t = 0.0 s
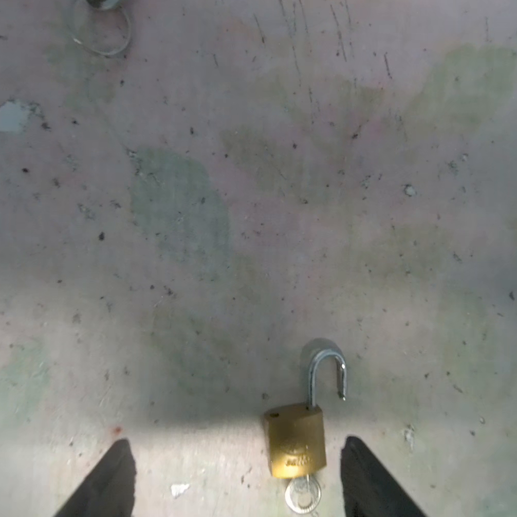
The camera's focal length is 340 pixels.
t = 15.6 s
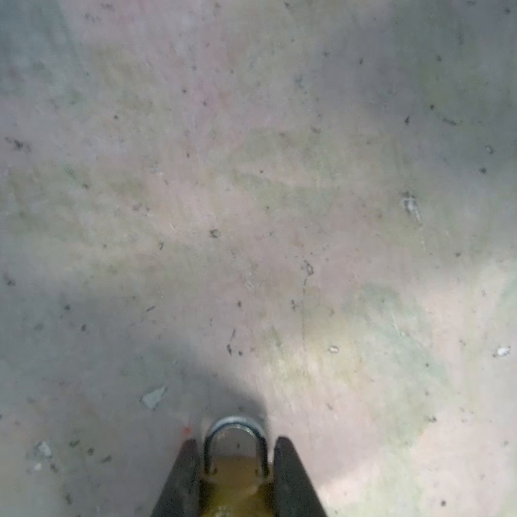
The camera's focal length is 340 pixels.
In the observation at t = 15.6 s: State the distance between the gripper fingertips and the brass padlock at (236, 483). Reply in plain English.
0.014 m, roughly.
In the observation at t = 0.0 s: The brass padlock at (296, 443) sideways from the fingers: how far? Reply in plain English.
Should be 0.023 m to the right.
